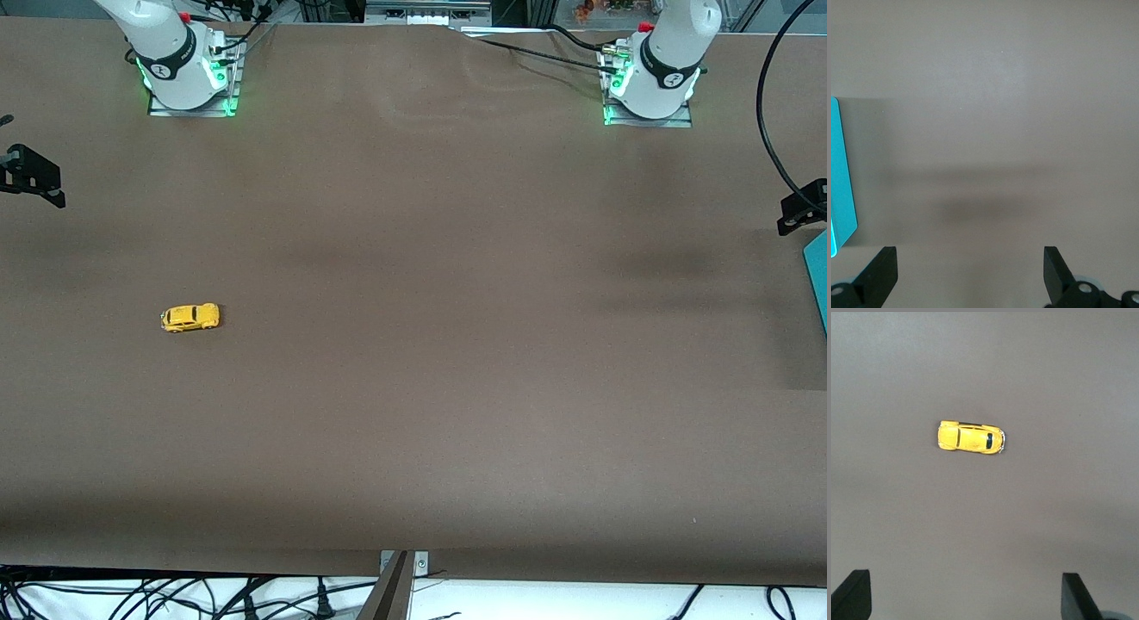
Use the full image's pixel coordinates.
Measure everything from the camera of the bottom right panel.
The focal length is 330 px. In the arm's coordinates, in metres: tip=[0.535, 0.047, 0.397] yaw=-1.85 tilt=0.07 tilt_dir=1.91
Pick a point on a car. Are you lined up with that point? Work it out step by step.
Car: pixel (972, 437)
Going straight down, the gripper lands at: (994, 459)
Error right in the picture ≈ -0.032 m
Error up in the picture ≈ 0.040 m
Picture right, in the arm's axes = (cos(yaw), sin(yaw)) = (cos(-1.85), sin(-1.85)) = (-0.276, -0.961)
Picture up, in the arm's axes = (-sin(yaw), cos(yaw)) = (0.961, -0.276)
Move = error right × picture right + error up × picture up = -0.032 × (-0.276, -0.961) + 0.040 × (0.961, -0.276) = (0.047, 0.020) m
Goal = tip + move = (0.535, 0.047) + (0.047, 0.020) = (0.582, 0.067) m
Length of the move = √(0.047² + 0.020²) = 0.051 m
Lined up (within 0.02 m)? 0.051 ≥ 0.02, so no
